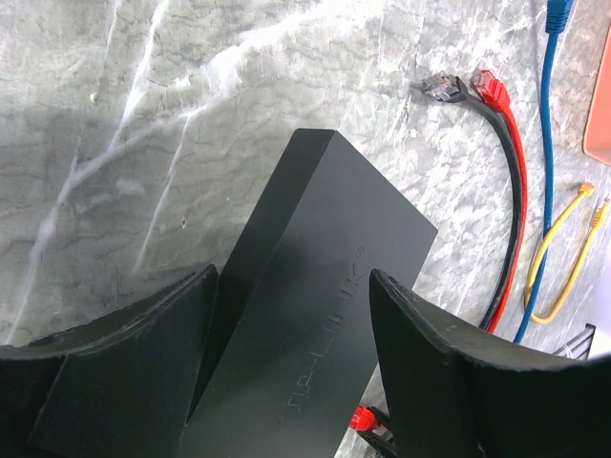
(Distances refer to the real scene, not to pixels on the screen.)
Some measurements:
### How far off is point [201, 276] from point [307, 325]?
The distance is about 5.0 cm.

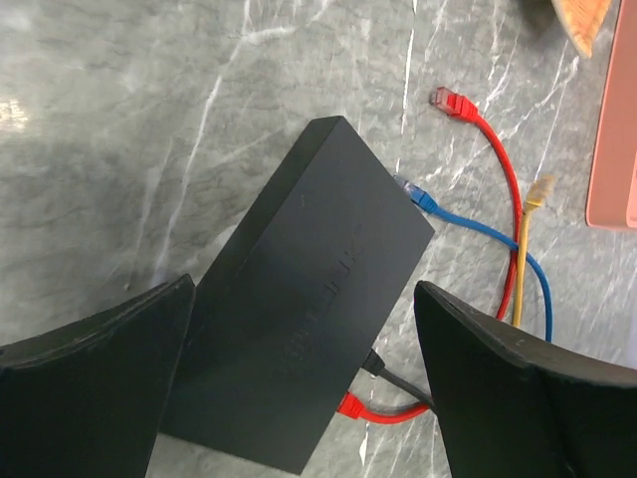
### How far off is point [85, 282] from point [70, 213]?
The distance is about 2.8 cm.

